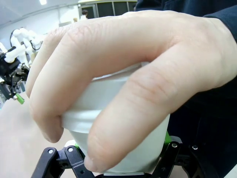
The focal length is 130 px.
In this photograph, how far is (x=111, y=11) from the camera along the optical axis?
5.59m

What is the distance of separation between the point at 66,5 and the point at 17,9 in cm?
242.3

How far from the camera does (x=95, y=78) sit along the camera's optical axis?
0.07 m

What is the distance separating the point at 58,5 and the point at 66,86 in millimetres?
6535

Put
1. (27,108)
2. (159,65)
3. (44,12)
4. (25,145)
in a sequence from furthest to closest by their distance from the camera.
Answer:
(44,12)
(27,108)
(25,145)
(159,65)

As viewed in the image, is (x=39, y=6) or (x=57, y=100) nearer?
(x=57, y=100)

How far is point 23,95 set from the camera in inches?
26.02

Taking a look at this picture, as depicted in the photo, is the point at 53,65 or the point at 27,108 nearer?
the point at 53,65

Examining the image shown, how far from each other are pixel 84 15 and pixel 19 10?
2.59 meters

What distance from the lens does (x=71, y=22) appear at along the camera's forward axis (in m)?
5.29

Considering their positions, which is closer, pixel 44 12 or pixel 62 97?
pixel 62 97

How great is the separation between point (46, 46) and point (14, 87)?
0.40m

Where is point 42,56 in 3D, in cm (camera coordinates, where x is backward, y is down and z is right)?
(-7.5, -2.3, -4.8)

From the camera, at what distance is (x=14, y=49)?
0.30 m

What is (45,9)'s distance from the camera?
451.0 centimetres

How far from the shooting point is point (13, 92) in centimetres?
34.2

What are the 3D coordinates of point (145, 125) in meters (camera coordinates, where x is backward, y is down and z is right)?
(-0.052, 0.013, 0.011)

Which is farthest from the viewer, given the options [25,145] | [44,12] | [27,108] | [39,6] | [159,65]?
[44,12]

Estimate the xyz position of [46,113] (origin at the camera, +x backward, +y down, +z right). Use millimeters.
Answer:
(-64, 11, -38)

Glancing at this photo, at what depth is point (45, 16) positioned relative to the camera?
4.65 m

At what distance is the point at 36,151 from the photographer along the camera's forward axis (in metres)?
0.30

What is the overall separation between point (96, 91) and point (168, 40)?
43mm
